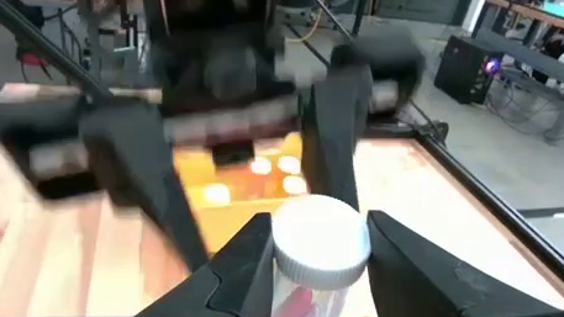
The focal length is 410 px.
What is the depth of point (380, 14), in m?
4.791
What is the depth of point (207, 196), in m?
0.418
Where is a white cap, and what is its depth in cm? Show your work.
Pixel: (320, 239)
Edge pixels: (315, 195), (328, 290)
Span in pixels = √((328 − 315)² + (290 − 195)²) = 96 px
Actual span ≈ 2.5 cm
Distance from the camera = focal length × actual span ÷ span in pixels = 410 × 2.5 ÷ 96 = 10.7 cm
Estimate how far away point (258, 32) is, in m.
0.182
